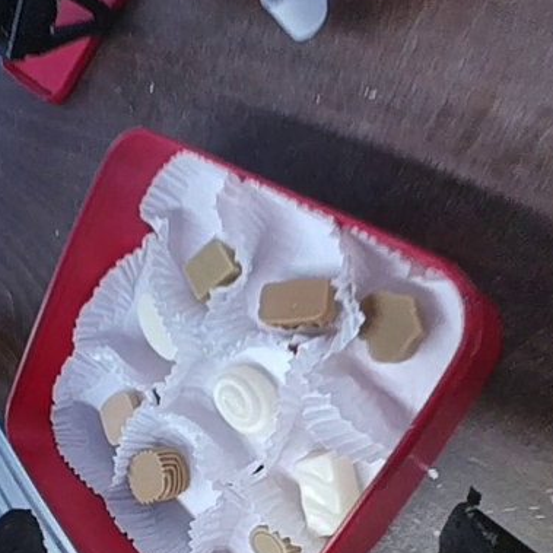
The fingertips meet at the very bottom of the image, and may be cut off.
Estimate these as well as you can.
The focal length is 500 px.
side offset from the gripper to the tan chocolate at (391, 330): 56 millimetres right
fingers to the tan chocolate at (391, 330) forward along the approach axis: 88 millimetres
